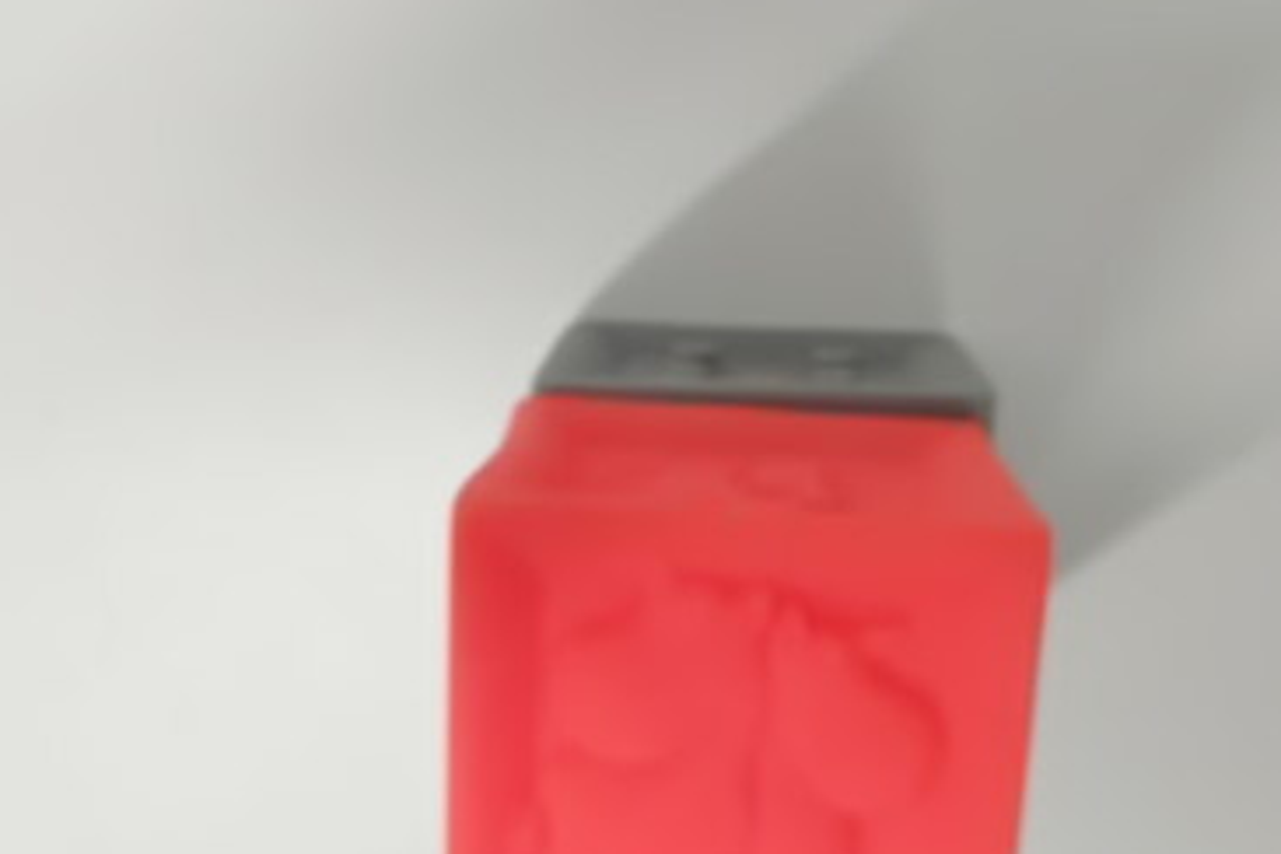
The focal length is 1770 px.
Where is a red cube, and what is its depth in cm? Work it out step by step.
Position in the image: (747, 624)
Edges: (454, 715), (1028, 740)
Apparent size = sqrt((1028 - 454)**2 + (740 - 715)**2) = 575 px
Actual size ~ 5.3 cm
Depth = focal length * actual size / apparent size = 1770 * 5.3 / 575 = 16.3 cm
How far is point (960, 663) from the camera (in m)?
0.161
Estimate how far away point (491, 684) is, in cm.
16.1
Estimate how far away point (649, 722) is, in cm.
16.3
